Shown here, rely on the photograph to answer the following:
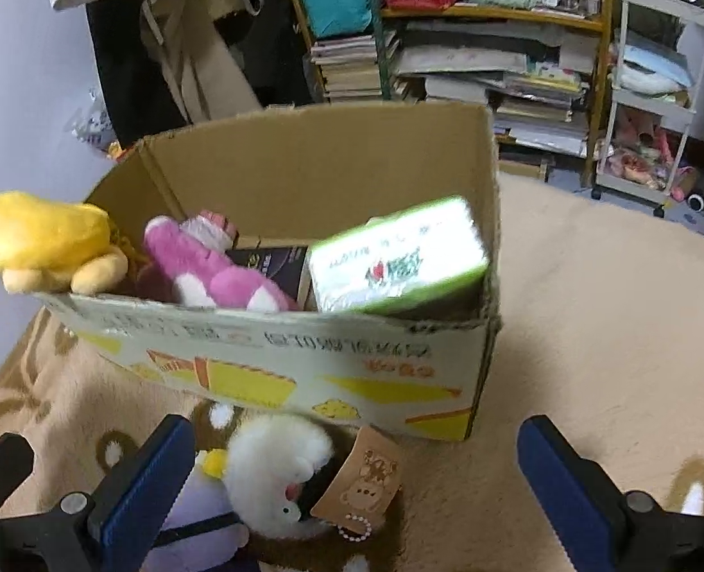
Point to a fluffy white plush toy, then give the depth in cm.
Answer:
(278, 473), 16.0 cm

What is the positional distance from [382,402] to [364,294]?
0.209ft

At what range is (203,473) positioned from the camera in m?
0.174

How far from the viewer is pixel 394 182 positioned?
0.240 meters

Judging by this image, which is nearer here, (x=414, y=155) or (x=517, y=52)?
(x=414, y=155)

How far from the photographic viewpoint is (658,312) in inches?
8.18

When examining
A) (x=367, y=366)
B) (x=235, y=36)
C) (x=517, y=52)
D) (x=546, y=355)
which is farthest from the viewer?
(x=235, y=36)

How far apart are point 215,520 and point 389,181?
21.5cm

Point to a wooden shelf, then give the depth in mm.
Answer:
(597, 27), 548 mm

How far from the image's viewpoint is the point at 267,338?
5.26 inches

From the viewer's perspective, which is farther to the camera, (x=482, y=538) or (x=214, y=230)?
(x=214, y=230)

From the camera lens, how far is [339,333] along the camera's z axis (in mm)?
121

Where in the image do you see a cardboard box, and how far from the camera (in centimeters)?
[293, 355], 14.1 centimeters

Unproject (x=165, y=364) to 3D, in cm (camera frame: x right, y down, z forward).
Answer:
(-10.1, 4.1, 19.5)

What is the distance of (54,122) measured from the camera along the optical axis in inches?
31.62

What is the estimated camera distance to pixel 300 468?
16.3 cm

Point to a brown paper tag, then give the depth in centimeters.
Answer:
(364, 477), 17.0 centimeters

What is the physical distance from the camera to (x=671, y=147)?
751 millimetres

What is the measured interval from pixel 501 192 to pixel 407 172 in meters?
0.113

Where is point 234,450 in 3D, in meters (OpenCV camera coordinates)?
(-0.056, 0.077, 0.170)

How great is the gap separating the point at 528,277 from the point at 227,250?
214mm

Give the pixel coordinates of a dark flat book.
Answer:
(267, 261)

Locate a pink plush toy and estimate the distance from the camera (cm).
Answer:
(210, 278), 20.5 cm
